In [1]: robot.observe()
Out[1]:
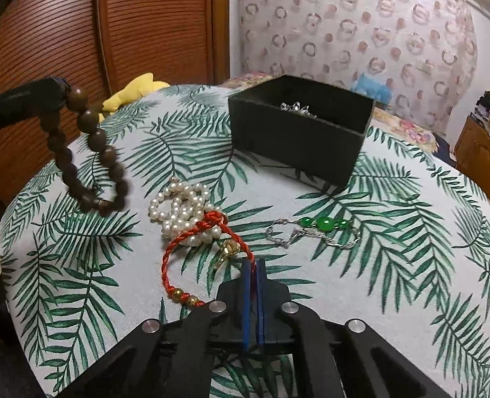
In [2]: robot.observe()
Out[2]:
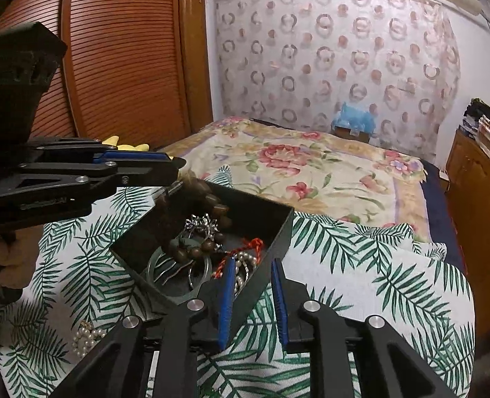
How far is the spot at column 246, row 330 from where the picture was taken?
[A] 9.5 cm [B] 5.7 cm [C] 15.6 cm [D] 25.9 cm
C
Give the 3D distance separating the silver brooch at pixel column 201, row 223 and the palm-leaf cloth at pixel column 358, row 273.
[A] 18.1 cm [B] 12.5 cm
A
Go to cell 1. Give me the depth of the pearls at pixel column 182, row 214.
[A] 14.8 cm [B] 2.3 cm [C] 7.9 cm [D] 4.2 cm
A
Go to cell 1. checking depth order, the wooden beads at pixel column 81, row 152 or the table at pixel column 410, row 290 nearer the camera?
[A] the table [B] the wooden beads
A
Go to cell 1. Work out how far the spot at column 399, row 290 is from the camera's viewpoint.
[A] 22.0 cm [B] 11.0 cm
B
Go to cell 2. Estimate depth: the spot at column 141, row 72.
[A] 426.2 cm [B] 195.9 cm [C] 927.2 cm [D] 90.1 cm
D
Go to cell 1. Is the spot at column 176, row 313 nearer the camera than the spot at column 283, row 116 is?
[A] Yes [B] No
A
